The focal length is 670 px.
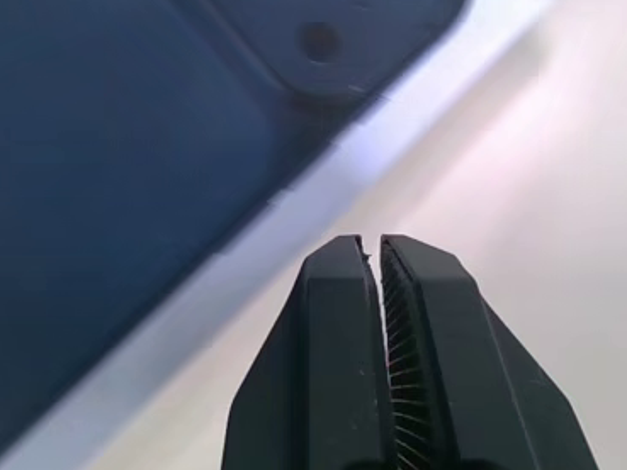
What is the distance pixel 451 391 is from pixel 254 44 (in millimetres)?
71

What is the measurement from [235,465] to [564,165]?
11.3 cm

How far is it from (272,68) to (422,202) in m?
0.05

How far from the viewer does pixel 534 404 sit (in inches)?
2.61

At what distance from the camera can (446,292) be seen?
77 millimetres

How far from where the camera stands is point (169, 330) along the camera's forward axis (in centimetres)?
11.4

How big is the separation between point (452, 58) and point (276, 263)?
5.3cm

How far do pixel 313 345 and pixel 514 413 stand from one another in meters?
0.02

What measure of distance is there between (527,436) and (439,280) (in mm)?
22

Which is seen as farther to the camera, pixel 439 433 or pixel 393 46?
pixel 393 46

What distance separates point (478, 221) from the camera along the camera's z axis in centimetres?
14.5

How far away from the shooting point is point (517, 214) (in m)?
0.15

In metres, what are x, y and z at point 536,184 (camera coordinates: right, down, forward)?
(0.049, -0.011, 0.148)

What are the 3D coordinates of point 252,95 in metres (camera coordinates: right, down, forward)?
(-0.010, -0.024, 0.113)

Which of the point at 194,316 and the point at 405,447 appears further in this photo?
the point at 194,316

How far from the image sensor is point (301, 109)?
0.12 m

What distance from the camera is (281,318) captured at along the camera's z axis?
78 mm

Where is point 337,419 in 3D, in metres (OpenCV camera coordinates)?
(0.002, 0.017, 0.062)

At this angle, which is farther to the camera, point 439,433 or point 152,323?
point 152,323

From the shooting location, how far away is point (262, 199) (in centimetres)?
11.4

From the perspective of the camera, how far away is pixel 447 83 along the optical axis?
0.13 meters
